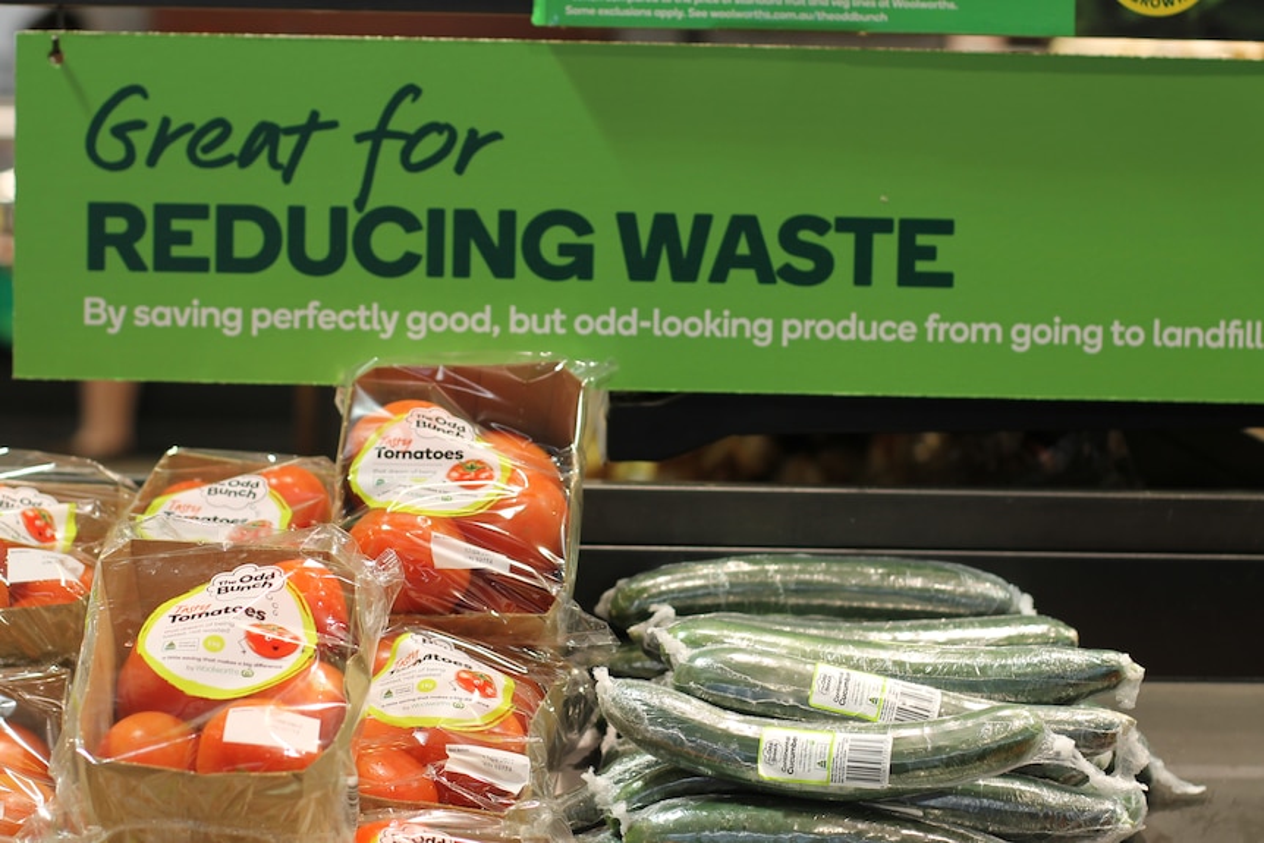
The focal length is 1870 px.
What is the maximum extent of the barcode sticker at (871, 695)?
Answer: 3 in.
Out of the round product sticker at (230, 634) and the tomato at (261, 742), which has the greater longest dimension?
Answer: The round product sticker.
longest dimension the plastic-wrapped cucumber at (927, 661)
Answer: 12 in.
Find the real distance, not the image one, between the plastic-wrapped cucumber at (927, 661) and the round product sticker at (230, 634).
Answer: 17 in.
